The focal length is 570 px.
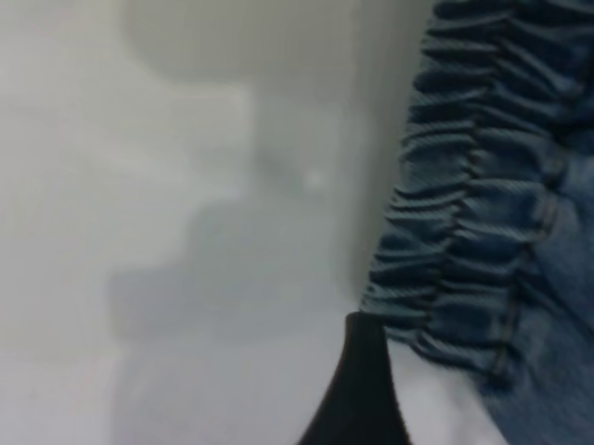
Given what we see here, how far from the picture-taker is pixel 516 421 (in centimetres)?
17.3

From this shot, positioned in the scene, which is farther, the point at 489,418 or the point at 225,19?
the point at 489,418

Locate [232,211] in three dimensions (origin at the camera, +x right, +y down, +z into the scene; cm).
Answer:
(-2.0, -0.5, 16.1)

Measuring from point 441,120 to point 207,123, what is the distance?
0.061 m

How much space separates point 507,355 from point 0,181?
149mm

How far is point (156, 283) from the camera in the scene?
16.5 centimetres

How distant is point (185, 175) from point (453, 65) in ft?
0.248

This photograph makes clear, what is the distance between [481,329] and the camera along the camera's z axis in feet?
0.529

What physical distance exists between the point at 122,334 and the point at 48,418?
0.117 feet

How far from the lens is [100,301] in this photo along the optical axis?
0.164m

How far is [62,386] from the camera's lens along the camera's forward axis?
170 millimetres

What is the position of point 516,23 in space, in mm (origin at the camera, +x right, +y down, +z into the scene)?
(50, -48, 133)

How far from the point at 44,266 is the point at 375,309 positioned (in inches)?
3.67

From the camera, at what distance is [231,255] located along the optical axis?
0.164 metres

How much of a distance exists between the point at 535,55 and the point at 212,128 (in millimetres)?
83

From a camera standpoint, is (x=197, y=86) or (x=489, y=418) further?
(x=489, y=418)

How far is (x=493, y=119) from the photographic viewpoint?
0.467ft

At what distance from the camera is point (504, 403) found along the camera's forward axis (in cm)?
17.2

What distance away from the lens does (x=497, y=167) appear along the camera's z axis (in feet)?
0.474

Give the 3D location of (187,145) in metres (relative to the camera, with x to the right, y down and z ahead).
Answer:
(-0.031, -0.023, 0.155)
